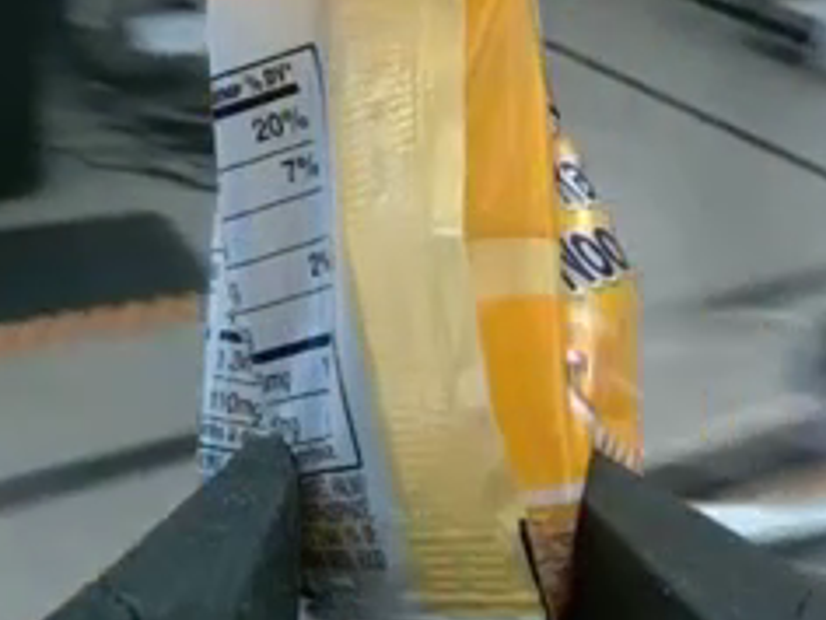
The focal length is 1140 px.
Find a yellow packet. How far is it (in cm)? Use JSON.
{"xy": [411, 579], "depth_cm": 9.4}
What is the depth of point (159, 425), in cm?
190.7
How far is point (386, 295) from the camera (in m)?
0.10
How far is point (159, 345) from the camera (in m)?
2.13
